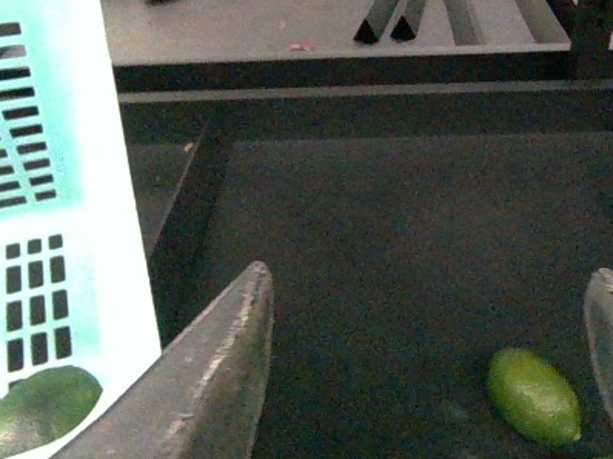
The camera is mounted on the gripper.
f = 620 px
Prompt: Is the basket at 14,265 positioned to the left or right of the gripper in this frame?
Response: left

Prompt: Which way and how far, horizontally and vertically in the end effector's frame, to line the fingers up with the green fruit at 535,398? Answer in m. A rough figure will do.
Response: right: 0.12 m, down: 0.34 m

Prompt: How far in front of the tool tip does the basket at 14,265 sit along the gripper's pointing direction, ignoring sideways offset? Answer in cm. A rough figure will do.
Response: 24 cm

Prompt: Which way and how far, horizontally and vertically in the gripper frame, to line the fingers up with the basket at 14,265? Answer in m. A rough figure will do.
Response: left: 0.26 m, down: 0.21 m

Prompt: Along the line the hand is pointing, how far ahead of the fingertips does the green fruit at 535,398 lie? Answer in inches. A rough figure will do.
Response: 9 in

